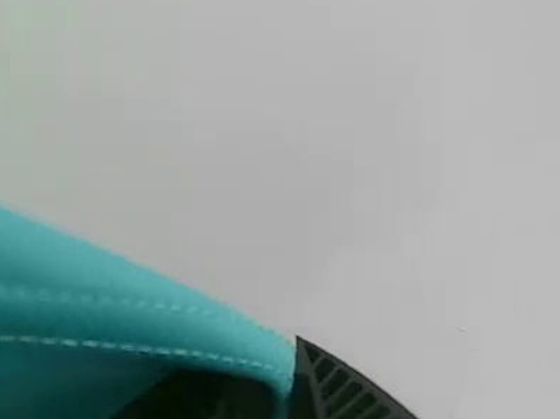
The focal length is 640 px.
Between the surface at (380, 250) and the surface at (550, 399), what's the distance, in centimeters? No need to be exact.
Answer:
About 16cm.
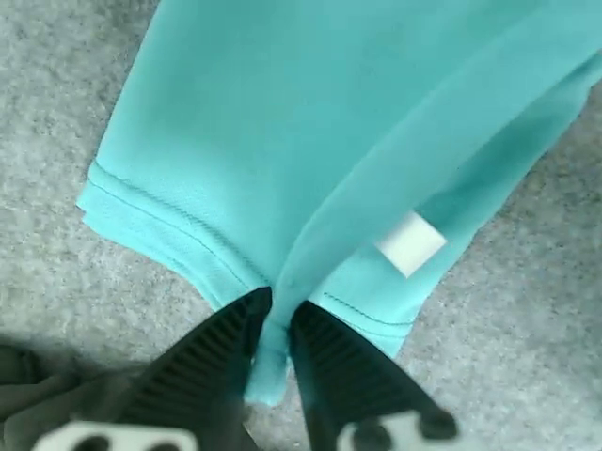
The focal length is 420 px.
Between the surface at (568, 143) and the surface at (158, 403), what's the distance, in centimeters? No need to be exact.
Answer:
About 17cm.
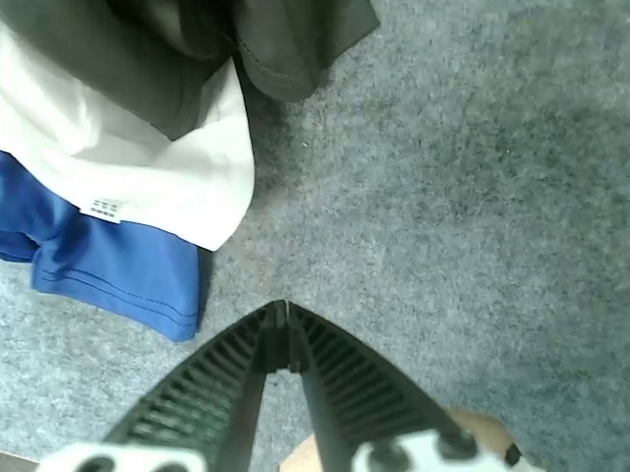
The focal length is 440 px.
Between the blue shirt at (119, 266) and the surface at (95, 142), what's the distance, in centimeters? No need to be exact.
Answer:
About 10cm.
